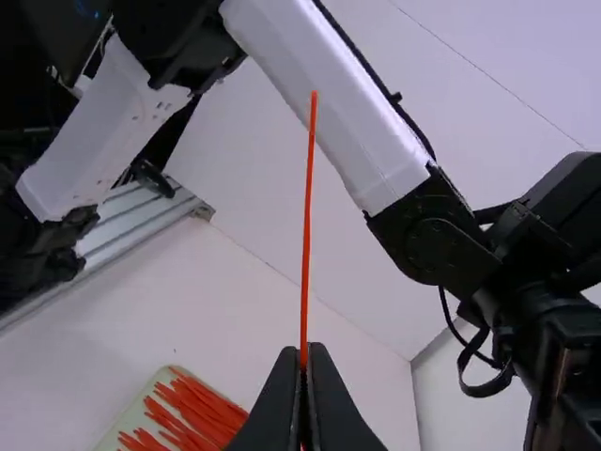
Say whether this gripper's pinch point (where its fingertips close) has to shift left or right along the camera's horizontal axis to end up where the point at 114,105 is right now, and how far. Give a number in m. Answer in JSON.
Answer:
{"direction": "left", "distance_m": 0.152}

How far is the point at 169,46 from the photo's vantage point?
0.249 meters

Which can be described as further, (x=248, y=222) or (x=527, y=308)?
(x=248, y=222)

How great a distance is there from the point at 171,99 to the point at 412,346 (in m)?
0.825

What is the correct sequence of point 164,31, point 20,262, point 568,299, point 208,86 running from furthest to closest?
1. point 20,262
2. point 208,86
3. point 164,31
4. point 568,299

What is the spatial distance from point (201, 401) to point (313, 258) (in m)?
0.437

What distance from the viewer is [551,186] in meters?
0.218

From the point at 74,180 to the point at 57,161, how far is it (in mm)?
23

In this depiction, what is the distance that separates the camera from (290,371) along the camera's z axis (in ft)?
0.250

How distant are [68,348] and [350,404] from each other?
521mm

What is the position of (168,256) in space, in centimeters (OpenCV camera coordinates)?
(-25.9, 5.1, 71.4)

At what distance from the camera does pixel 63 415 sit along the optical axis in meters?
0.407

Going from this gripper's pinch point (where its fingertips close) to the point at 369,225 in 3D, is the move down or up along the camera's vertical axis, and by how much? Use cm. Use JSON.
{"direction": "up", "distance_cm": 3.7}

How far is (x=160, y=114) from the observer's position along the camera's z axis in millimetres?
314

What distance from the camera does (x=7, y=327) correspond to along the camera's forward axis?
0.436m

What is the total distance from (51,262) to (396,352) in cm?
77.2

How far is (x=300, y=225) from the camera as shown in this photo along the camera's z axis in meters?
0.856

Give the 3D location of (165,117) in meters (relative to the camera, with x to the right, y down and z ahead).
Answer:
(-0.120, -0.099, 0.324)

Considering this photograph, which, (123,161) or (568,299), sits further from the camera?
(123,161)

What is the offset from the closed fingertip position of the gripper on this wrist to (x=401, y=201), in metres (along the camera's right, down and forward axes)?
(0.062, -0.053, 0.136)

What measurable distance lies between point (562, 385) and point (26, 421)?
48.1 centimetres

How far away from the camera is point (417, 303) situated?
34.45 inches

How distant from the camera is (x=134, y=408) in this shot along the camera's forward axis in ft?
1.496

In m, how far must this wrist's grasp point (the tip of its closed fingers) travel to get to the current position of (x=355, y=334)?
0.834

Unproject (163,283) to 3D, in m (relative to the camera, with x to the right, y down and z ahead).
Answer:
(-0.244, 0.095, 0.651)

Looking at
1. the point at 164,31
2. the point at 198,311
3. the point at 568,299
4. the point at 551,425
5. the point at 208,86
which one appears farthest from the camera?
the point at 198,311

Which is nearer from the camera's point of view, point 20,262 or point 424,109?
point 20,262
